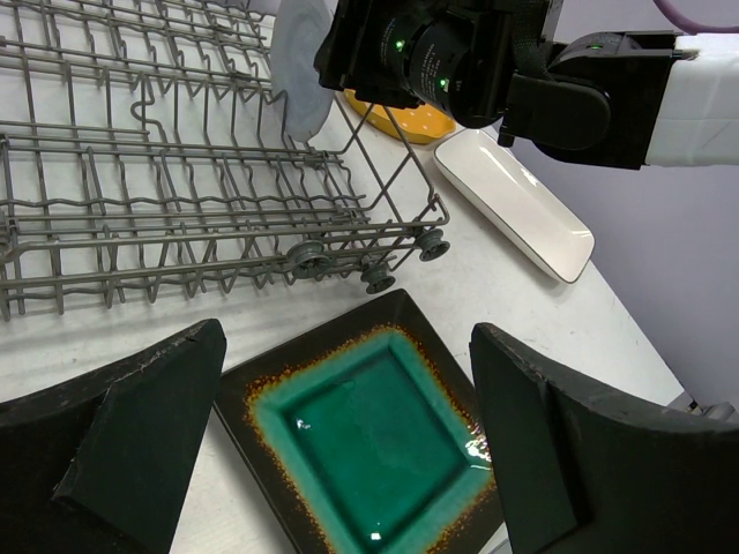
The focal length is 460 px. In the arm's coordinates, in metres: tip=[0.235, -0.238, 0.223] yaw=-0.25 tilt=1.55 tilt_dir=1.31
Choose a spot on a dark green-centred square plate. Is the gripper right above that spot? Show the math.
Dark green-centred square plate: pixel (375, 439)
Going straight down, the gripper lands at: (206, 480)
Offset right in the image ≈ 0.120 m
Offset up in the image ≈ 0.042 m
Image right, in the arm's axes = (cos(yaw), sin(yaw)) = (cos(-0.25), sin(-0.25)) = (0.969, -0.247)
Image up, in the arm's axes = (-sin(yaw), cos(yaw)) = (0.247, 0.969)
Move = offset right × image right + offset up × image up = 0.120 × (0.969, -0.247) + 0.042 × (0.247, 0.969) = (0.127, 0.011) m
Target = tip + move = (0.235, -0.238) + (0.127, 0.011) = (0.362, -0.227) m
Distance to move = √(0.127² + 0.011²) = 0.127 m
Lined up (within 0.02 m)? 0.127 ≥ 0.02, so no
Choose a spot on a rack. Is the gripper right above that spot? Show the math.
Rack: pixel (174, 197)
Going straight down, the gripper lands at: (206, 480)
Offset right in the image ≈ -0.077 m
Offset up in the image ≈ 0.219 m
Image right, in the arm's axes = (cos(yaw), sin(yaw)) = (cos(-0.25), sin(-0.25)) = (0.969, -0.247)
Image up, in the arm's axes = (-sin(yaw), cos(yaw)) = (0.247, 0.969)
Move = offset right × image right + offset up × image up = -0.077 × (0.969, -0.247) + 0.219 × (0.247, 0.969) = (-0.021, 0.231) m
Target = tip + move = (0.235, -0.238) + (-0.021, 0.231) = (0.214, -0.007) m
Distance to move = √((-0.021)² + 0.231²) = 0.232 m
Lined up (within 0.02 m)? 0.232 ≥ 0.02, so no
